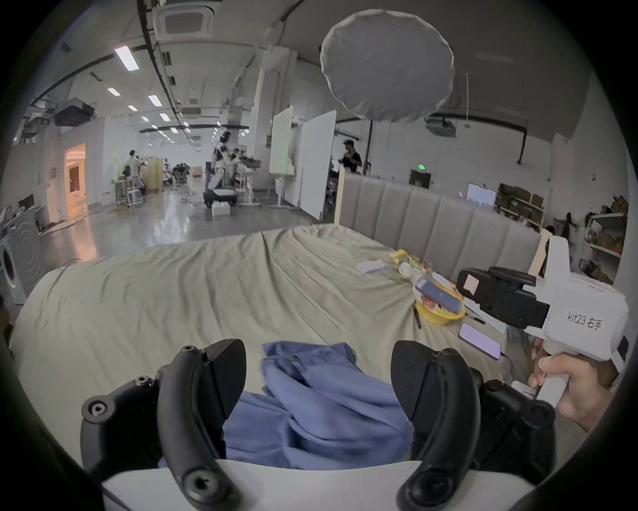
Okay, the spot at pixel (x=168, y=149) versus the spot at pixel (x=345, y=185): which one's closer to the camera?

the spot at pixel (x=345, y=185)

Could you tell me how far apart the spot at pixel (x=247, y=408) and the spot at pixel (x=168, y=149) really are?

778.5 cm

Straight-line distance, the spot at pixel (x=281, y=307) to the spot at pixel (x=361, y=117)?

129.5 cm

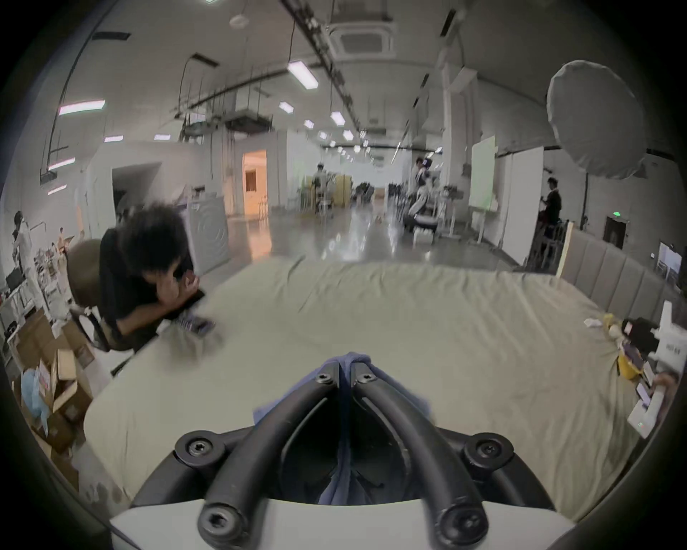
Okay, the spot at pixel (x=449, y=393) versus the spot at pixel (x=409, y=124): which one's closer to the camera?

the spot at pixel (x=449, y=393)

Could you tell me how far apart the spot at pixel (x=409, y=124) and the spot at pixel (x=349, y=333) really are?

805.5 cm

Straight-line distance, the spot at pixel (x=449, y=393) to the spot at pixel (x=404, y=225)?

387.3 cm

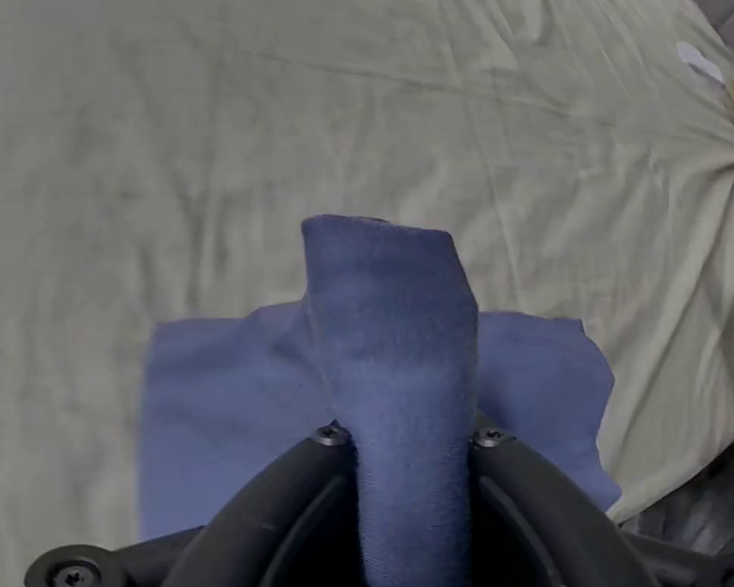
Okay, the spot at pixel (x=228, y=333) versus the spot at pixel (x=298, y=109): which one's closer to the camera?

the spot at pixel (x=228, y=333)

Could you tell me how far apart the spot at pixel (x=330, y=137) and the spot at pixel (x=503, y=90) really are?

18.8 cm

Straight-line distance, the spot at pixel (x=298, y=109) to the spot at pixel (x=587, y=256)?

25.6 cm

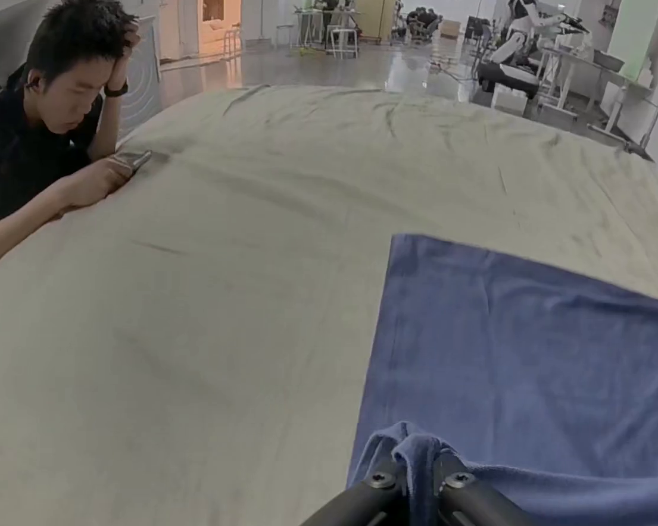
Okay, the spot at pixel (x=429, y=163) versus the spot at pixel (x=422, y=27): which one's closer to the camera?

the spot at pixel (x=429, y=163)

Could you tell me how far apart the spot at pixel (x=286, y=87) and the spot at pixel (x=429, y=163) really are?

63.2 cm

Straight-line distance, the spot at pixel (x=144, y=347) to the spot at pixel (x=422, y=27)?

754.0 cm

